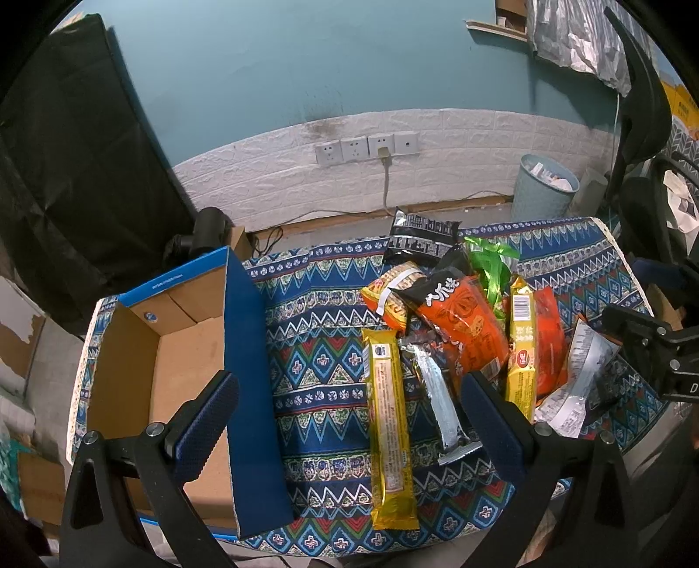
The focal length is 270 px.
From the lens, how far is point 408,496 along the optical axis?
18.6 cm

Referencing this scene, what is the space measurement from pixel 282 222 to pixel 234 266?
0.75 m

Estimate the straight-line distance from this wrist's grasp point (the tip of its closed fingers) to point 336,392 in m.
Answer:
0.16

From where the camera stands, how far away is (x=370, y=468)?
0.754 ft

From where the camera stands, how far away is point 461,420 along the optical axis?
0.23 meters

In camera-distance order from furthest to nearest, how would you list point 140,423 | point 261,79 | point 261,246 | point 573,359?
point 261,246
point 261,79
point 140,423
point 573,359

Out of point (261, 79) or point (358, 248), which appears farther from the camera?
point (261, 79)

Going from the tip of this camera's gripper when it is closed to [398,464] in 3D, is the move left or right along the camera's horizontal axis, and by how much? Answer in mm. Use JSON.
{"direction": "right", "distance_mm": 46}

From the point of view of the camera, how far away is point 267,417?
0.25 metres

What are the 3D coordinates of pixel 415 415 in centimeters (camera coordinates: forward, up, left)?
(26.4, -13.2, -7.4)

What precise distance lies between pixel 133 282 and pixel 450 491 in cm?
82.6

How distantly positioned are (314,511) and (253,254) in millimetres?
940

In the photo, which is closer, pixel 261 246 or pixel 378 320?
pixel 378 320

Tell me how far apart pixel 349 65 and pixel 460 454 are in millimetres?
870

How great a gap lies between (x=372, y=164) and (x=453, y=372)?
76.8 cm

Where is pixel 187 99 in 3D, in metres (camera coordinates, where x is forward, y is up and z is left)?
(0.539, 0.585, 0.482)

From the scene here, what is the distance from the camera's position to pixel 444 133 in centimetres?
73.7

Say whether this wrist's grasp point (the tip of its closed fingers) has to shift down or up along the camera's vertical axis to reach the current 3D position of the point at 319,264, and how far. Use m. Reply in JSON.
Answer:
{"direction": "up", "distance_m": 0.076}

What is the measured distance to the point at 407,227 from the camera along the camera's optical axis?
357mm

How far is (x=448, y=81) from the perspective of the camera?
58.2cm

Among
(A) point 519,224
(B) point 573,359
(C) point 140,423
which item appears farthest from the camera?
(A) point 519,224

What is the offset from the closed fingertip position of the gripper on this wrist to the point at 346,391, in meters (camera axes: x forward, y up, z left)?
(0.150, -0.071, 0.001)

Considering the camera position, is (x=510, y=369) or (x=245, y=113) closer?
(x=510, y=369)

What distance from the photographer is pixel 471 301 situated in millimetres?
242

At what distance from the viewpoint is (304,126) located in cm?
69.7

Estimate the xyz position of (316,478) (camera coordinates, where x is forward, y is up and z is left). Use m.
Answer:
(0.222, -0.184, 0.031)

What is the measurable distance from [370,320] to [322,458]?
6.93 inches
